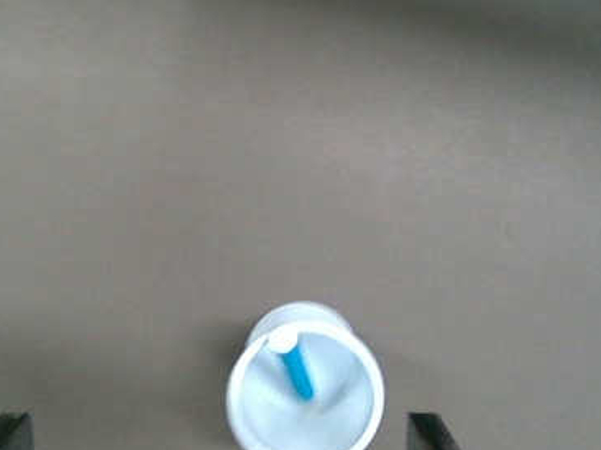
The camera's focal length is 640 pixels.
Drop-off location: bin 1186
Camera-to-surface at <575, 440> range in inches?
19.2 inches.
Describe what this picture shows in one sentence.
A white cup with a short blue and white object inside it sits on a plain grey-brown surface, with the dark tips of a gripper at the bottom edge.
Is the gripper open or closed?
Open
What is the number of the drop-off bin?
The drop-off bin is number 1186.
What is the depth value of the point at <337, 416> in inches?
17.1 inches.
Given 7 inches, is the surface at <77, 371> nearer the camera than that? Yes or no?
No.
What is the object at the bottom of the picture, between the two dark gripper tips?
A white cup
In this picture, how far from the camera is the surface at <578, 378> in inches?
19.1 inches.
